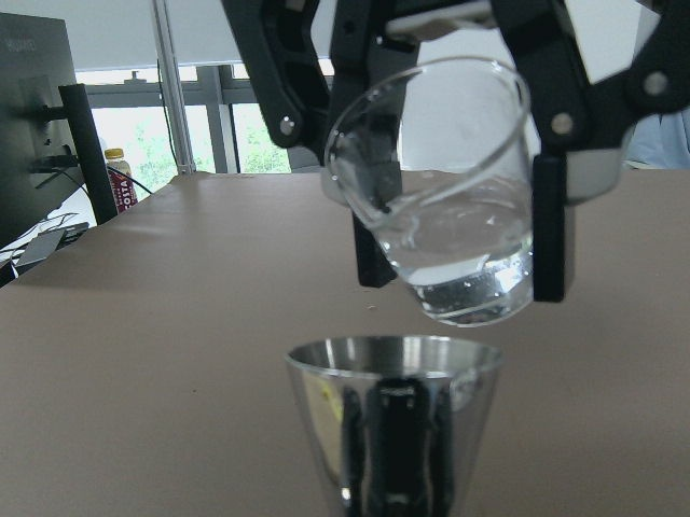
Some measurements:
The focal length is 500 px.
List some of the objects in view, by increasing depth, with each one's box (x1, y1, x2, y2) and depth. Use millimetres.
1. shiny metal cup: [287, 336, 501, 517], 152 mm
2. black computer monitor: [0, 13, 112, 248], 847 mm

